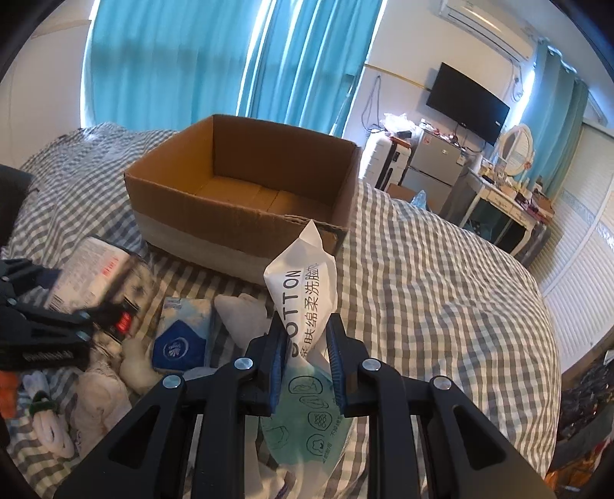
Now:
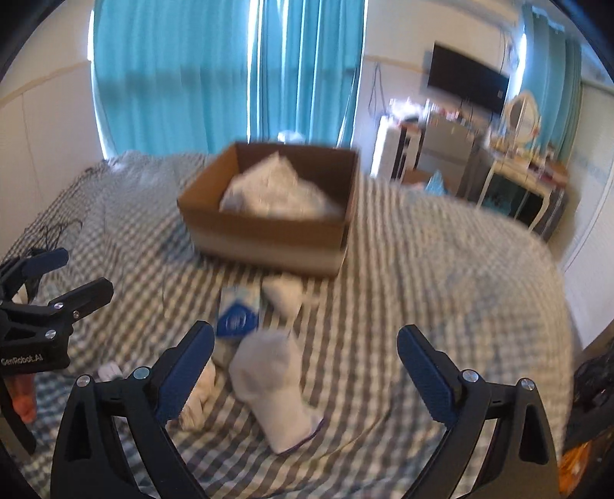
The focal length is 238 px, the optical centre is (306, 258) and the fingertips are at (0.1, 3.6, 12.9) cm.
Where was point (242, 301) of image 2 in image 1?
[187, 319]
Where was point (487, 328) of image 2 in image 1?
[484, 375]
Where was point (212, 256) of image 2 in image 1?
[161, 253]
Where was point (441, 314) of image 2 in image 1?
[435, 356]
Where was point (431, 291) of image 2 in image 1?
[424, 326]
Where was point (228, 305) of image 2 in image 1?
[169, 322]
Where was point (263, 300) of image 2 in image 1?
[215, 322]
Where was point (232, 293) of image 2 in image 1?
[176, 307]
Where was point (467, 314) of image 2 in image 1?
[462, 357]
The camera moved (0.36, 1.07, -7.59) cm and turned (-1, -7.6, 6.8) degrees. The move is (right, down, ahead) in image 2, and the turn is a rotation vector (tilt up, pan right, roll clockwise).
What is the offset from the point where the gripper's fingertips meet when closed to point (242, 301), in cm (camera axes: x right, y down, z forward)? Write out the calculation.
In image 1: (187, 319)
Lens distortion: too large to triangulate
Depth by eye: about 27.4 cm
Right of the camera: about -7.7 cm
Down from the camera: about 5.2 cm
Offset = (right, down, depth) - fingertips = (-7.7, 5.2, 27.4) - (0.1, 3.6, 12.9) = (-7.8, 1.6, 14.5) cm
Would the fingertips close on that exact spot? no
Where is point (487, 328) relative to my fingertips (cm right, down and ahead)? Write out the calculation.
In image 1: (484, 375)
Lens distortion: too large to triangulate
Depth by eye: about 23.1 cm
Right of the camera: about 23.3 cm
Down from the camera: about 9.1 cm
Offset = (right, down, depth) - fingertips = (23.3, 9.1, 23.1) - (0.1, 3.6, 12.9) = (23.2, 5.5, 10.2) cm
Would the fingertips close on that exact spot? no
